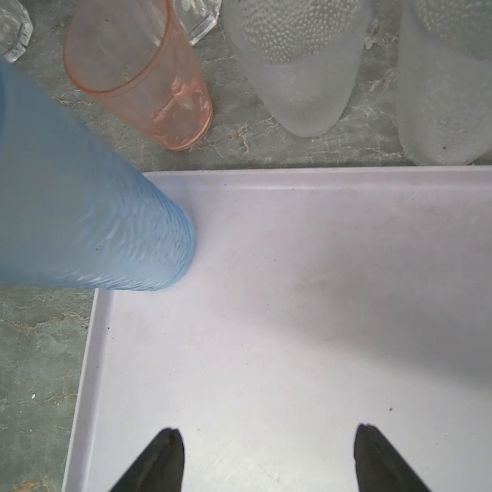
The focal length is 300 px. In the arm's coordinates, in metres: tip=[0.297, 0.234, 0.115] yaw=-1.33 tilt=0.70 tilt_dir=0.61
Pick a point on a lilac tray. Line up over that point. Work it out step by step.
Lilac tray: at (406, 328)
Going straight down, the gripper lands at: (311, 383)
Error right in the image ≈ 0.059 m
Error up in the image ≈ 0.033 m
Image right, in the arm's axes = (cos(yaw), sin(yaw)) = (cos(-1.33), sin(-1.33)) = (0.238, -0.971)
Image up, in the arm's axes = (-sin(yaw), cos(yaw)) = (0.971, 0.238)
Move = error right × image right + error up × image up = 0.059 × (0.238, -0.971) + 0.033 × (0.971, 0.238) = (0.046, -0.049) m
Target = tip + move = (0.297, 0.234) + (0.046, -0.049) = (0.343, 0.185) m
Distance to move = √(0.046² + (-0.049)²) = 0.067 m
Lined up before the move (within 0.02 m)? 0.067 ≥ 0.02, so no
